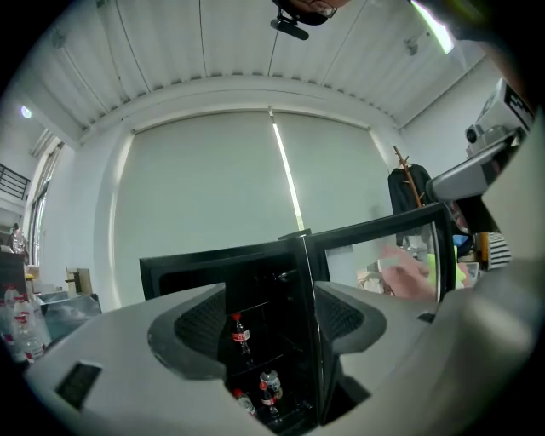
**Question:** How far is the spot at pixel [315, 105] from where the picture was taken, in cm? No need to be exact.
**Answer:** Depth: 144 cm.

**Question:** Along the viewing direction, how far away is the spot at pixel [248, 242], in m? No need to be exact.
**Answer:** Estimated at 1.04 m.

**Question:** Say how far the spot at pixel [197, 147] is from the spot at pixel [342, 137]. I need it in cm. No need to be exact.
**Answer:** Estimated: 191 cm.

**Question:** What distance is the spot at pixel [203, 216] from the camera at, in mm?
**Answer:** Approximately 1015 mm.

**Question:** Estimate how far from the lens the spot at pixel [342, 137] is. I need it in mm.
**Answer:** The spot at pixel [342, 137] sits about 1561 mm away.

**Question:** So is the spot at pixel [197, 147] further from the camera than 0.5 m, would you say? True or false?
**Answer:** true

